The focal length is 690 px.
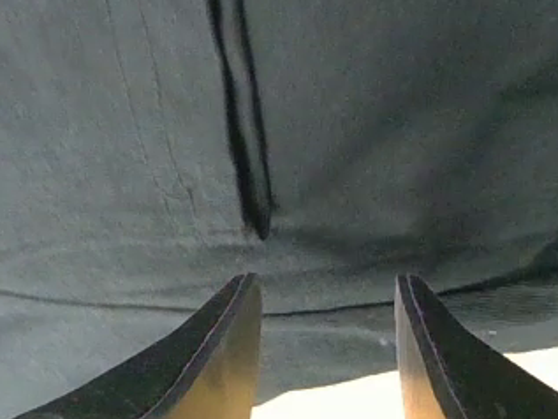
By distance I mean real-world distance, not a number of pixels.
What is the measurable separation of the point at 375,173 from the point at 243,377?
0.050m

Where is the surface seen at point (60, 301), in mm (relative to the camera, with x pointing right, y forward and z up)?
(-60, 198, -25)

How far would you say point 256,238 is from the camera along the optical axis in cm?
16.4

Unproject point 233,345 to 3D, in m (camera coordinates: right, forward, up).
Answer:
(-0.007, 0.117, -0.023)

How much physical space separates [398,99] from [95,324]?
0.117 metres

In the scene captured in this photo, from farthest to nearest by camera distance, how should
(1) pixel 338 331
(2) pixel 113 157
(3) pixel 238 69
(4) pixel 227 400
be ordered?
(1) pixel 338 331 > (2) pixel 113 157 > (3) pixel 238 69 > (4) pixel 227 400

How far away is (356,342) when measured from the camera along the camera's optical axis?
19.0cm

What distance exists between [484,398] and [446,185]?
2.80 inches

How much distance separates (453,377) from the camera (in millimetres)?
87

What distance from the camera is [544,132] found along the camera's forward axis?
13.0cm

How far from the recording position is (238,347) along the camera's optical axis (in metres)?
0.124

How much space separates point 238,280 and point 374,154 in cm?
3.8

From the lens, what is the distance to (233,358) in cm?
11.8

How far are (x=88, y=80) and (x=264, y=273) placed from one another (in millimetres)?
61

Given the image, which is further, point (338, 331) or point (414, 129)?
point (338, 331)

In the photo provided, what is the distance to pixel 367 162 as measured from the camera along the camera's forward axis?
0.475 ft

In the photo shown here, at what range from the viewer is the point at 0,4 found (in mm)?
142

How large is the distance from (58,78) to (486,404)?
0.112m

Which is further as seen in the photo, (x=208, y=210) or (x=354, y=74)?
(x=208, y=210)

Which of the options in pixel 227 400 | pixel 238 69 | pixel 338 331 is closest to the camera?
pixel 227 400

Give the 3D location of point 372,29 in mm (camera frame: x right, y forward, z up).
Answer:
(17, 123, 33)

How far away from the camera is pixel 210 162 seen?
0.500 ft

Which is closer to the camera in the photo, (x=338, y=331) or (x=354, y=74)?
(x=354, y=74)
